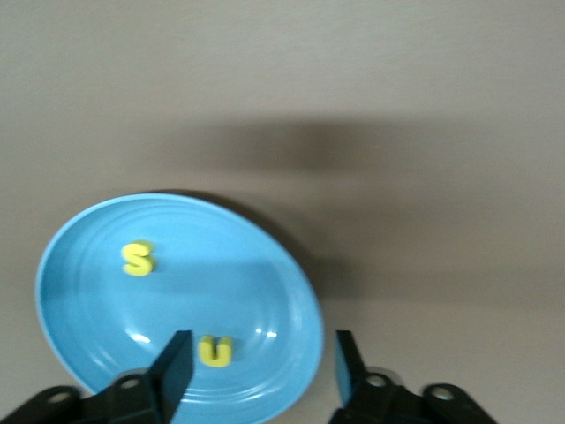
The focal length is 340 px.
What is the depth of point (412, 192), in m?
0.207
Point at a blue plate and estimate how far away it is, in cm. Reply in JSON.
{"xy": [97, 291], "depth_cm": 24.6}
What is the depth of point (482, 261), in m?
0.220
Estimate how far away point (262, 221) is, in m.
0.222
